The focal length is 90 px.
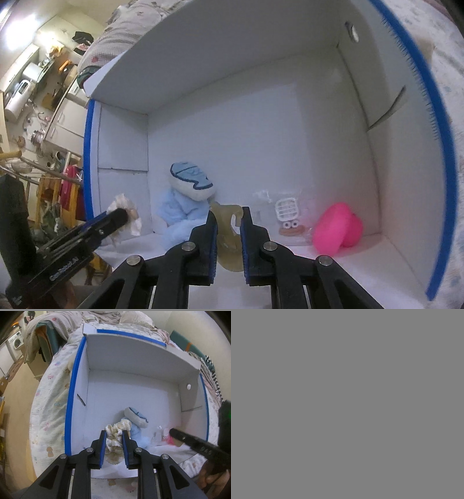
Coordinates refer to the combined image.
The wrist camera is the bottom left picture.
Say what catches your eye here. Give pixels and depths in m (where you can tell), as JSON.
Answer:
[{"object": "cream lace scrunchie", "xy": [115, 438]}, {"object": "washing machine", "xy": [15, 342]}, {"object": "patterned bedspread", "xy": [50, 403], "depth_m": 0.213}]

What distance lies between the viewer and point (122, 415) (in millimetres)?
225

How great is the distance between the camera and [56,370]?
248 mm

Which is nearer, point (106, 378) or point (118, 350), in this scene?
point (118, 350)

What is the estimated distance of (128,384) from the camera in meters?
0.24

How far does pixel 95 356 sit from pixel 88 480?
220 mm

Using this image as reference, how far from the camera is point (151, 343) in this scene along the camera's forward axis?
133 millimetres

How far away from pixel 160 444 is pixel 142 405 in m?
0.13

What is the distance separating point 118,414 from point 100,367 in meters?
0.14

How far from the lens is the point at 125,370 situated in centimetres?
23.6

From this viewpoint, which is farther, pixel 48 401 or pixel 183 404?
pixel 183 404

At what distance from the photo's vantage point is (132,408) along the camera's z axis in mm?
195

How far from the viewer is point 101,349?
0.521 feet

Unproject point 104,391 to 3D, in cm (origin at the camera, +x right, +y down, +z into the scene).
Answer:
(-2.8, -4.8, 23.0)

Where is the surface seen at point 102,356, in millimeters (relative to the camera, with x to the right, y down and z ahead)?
(-29, -123, 180)

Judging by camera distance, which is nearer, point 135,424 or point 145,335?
point 135,424

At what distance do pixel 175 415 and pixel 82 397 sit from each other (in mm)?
289

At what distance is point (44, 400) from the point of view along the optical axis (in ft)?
0.69
